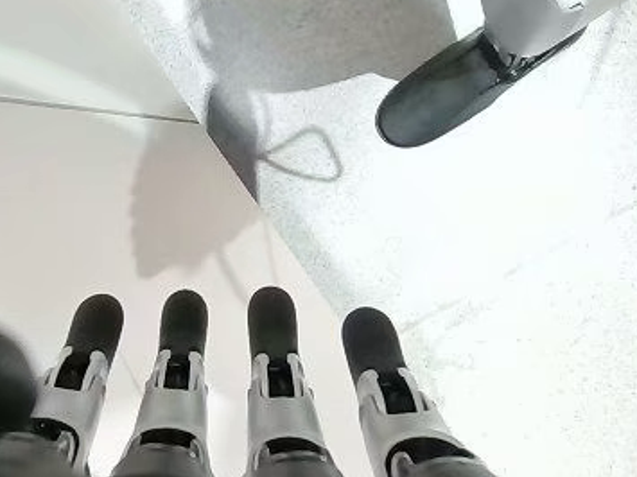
please estimate depth for pixel column 117, row 205
a: 184 mm
b: 271 mm
b
I'd like the distance from the camera to pixel column 485, row 95.
a: 1384 mm
b: 525 mm
c: 852 mm
b
Pixel column 614, row 210 closer than pixel column 103, row 232?
a: No
b: Yes
a
What is the depth value of pixel column 103, row 287?
a: 310 mm
b: 217 mm
b
